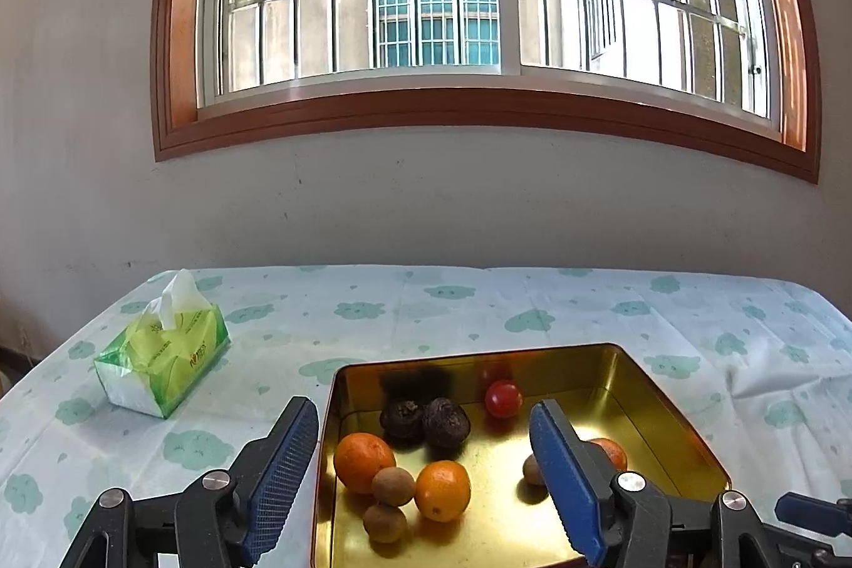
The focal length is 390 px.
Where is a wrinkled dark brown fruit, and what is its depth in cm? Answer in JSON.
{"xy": [446, 424], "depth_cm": 26.4}
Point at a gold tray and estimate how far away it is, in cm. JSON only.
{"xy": [509, 537], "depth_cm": 20.1}
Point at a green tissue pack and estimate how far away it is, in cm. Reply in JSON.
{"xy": [154, 362], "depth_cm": 28.3}
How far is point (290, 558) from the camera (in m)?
0.18
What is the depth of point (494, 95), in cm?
57.7
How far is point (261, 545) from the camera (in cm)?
6.6
